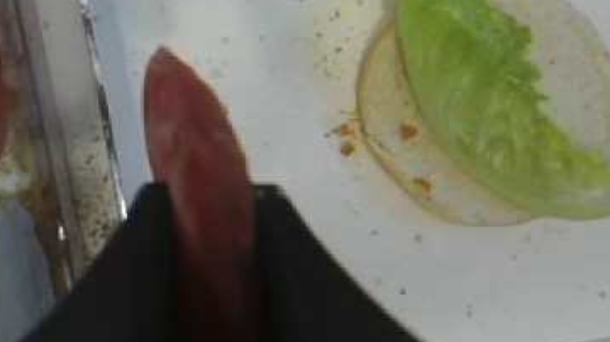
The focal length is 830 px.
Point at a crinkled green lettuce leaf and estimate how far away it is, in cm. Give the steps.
Location: (473, 78)
Endpoints: (428, 129), (530, 61)
Size in the image = √((530 − 428)² + (129 − 61)²) = 123 px
Real size ≈ 3.9 cm
Distance from the camera = focal length × real size / size in the image = 830 × 3.9 / 123 = 26.3 cm
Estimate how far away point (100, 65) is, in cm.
29.1
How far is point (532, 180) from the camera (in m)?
0.28
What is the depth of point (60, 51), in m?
0.29
